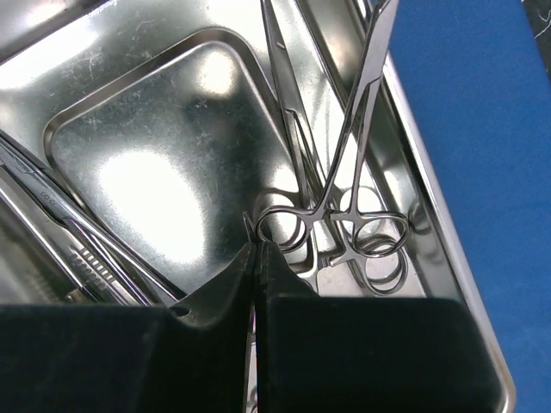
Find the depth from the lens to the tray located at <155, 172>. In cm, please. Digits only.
14.2
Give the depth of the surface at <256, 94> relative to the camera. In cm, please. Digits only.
13.6
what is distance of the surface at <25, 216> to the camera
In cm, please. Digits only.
14.1
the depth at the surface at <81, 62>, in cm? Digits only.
12.6
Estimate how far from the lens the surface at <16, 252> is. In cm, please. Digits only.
14.3
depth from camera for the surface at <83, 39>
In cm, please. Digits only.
12.3
